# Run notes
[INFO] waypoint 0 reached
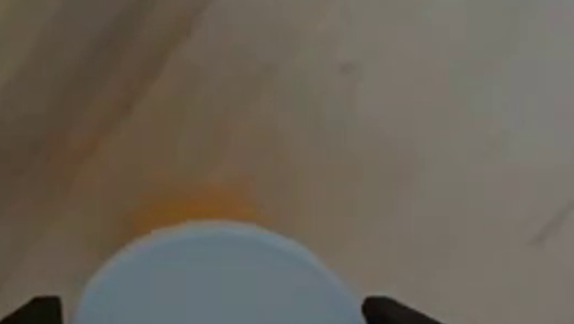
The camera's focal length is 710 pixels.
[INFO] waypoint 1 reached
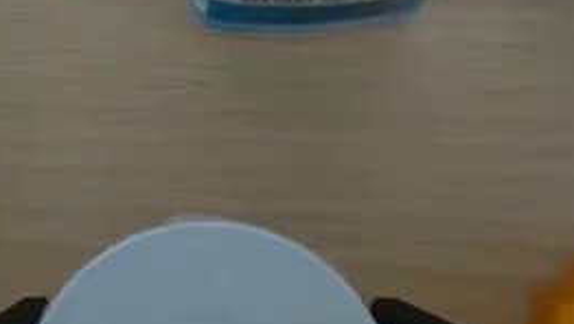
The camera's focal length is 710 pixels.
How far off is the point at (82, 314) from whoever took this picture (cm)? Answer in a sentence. From the viewpoint of this photo, the point at (82, 314) is 8.7cm away.
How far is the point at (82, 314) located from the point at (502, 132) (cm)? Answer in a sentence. As the crow flies, the point at (82, 314) to the point at (502, 132) is 10.5cm.
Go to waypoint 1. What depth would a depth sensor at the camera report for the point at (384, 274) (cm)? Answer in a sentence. The point at (384, 274) is at a depth of 15.3cm.
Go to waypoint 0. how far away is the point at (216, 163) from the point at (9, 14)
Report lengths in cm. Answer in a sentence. The point at (9, 14) and the point at (216, 163) are 5.6cm apart.
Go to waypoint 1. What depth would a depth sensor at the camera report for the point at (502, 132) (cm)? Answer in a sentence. The range from the camera to the point at (502, 132) is 16.1cm.
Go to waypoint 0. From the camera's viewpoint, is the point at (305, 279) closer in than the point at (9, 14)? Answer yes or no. yes
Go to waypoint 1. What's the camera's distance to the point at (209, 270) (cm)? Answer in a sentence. The camera is separated from the point at (209, 270) by 9.0cm.
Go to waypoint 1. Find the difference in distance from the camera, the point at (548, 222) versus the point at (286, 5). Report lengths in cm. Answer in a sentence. Depth-wise, the point at (548, 222) exceeds the point at (286, 5) by 2.9cm.
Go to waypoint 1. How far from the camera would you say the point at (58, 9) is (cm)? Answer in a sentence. As far as I can tell, the point at (58, 9) is 15.0cm from the camera.
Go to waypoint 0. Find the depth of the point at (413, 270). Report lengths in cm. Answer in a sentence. In camera coordinates, the point at (413, 270) has a depth of 17.1cm.
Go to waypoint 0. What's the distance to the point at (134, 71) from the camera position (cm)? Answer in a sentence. The distance from the camera to the point at (134, 71) is 15.5cm.
